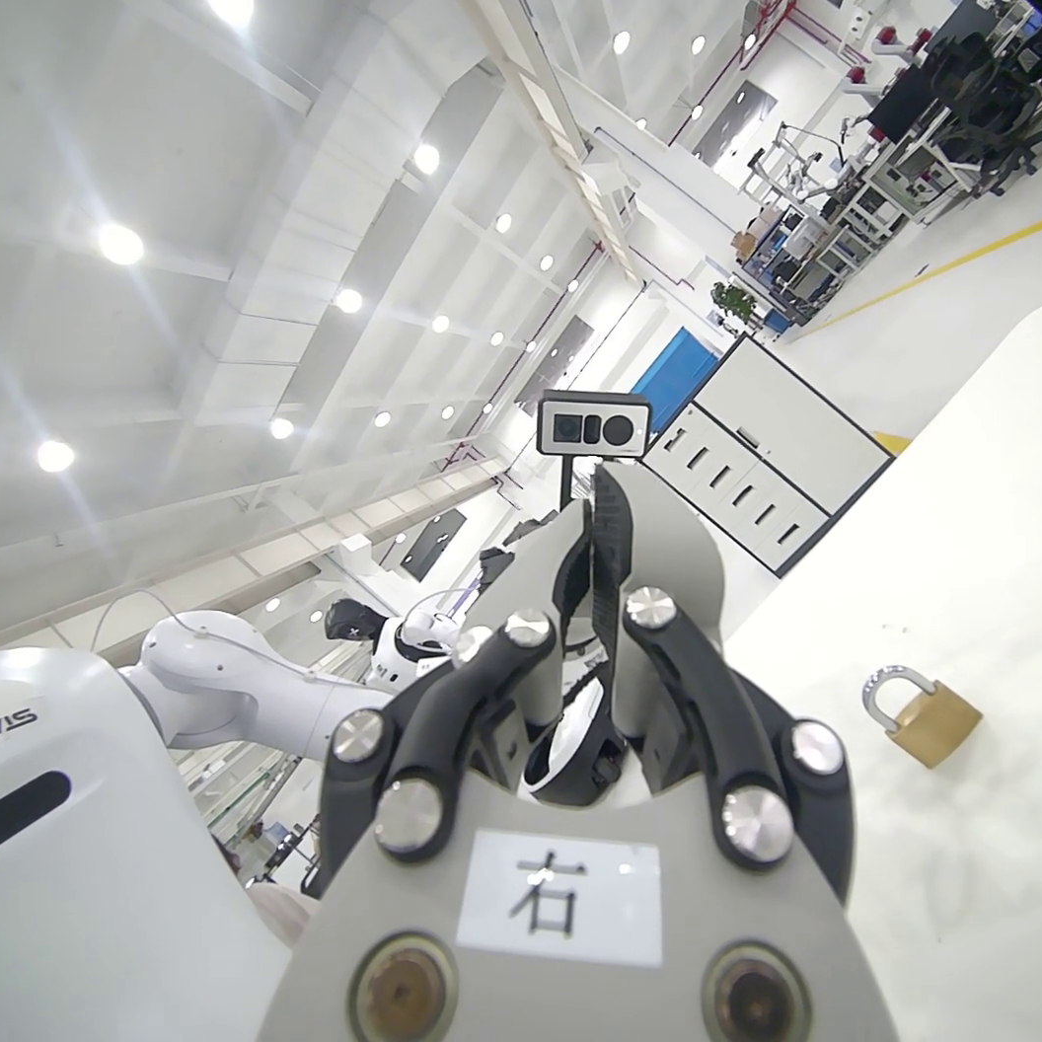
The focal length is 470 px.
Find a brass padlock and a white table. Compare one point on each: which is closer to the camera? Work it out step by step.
Brass padlock: at (931, 726), depth ≈ 25.4 cm
White table: at (1014, 477), depth ≈ 35.1 cm
Depths: 25.4 < 35.1
Closer: brass padlock
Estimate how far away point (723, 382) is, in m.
2.156
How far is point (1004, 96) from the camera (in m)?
3.156
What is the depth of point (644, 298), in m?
7.173
